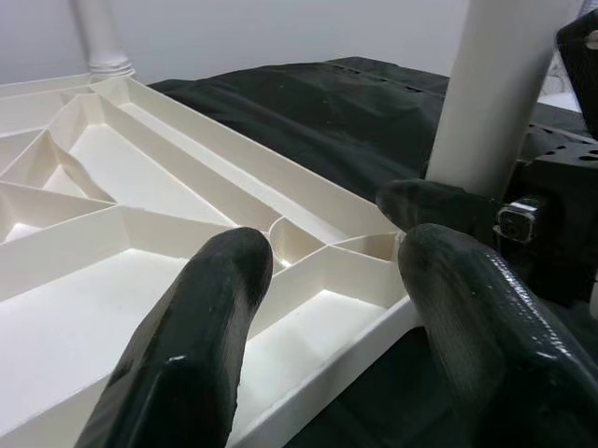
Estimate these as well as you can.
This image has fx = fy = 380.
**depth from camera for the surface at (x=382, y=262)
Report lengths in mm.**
175

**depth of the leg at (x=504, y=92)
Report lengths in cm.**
14.4

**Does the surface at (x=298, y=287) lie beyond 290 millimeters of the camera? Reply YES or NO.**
NO.

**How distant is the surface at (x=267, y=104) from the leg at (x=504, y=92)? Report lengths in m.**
0.314

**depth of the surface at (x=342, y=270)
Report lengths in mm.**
184

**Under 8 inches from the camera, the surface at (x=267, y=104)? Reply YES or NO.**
NO.

